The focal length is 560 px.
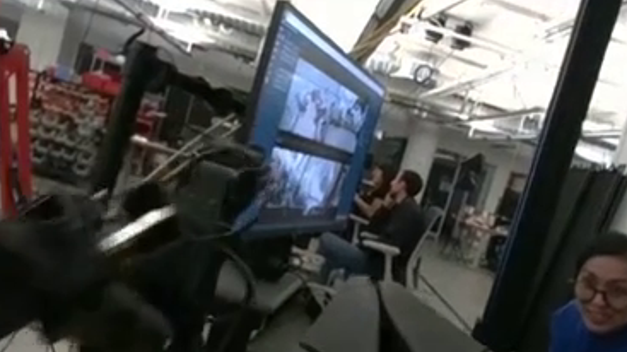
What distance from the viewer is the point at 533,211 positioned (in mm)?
628

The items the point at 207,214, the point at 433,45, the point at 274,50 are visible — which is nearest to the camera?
the point at 207,214

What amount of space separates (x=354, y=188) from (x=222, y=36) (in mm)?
4173

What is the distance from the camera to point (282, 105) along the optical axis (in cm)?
101.3

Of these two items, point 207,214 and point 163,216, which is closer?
point 163,216

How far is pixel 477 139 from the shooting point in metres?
5.149

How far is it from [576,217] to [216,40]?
3584 mm

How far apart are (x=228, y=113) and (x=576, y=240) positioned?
3.839 metres

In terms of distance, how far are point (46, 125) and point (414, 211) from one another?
4.248m

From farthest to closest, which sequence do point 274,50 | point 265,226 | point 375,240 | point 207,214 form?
point 375,240
point 265,226
point 274,50
point 207,214

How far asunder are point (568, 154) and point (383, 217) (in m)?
2.998

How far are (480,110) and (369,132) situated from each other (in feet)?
12.807

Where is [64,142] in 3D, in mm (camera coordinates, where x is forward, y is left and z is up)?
(5889, 2609, 342)

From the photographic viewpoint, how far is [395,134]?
5.248 m

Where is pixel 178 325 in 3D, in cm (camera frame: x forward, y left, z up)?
(46.2, 11.3, -12.6)

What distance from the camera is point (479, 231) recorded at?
5.048m

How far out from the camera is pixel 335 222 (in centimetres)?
149.1

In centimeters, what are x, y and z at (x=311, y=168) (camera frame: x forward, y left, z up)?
(122.6, 0.3, 1.6)

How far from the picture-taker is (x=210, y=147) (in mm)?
635

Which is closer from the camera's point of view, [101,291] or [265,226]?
[101,291]

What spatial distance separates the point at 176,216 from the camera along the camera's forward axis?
1.177 ft

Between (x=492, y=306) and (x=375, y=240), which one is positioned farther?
(x=375, y=240)

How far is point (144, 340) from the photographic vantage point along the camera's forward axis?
15.58 inches
